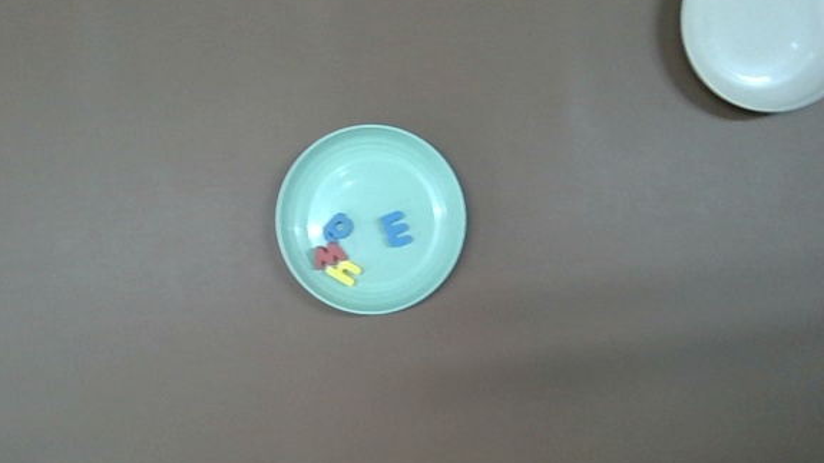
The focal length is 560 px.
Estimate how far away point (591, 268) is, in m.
0.622
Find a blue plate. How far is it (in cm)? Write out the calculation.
Position in the image: (370, 191)
Edges: (277, 219), (465, 219)
Span in the image = 465 - 277 = 188 px
Physical span ≈ 19.9 cm
Depth = focal length * physical span / span in the image = 560 * 19.9 / 188 = 59.3 cm
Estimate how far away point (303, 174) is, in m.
0.589
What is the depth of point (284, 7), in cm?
59.6
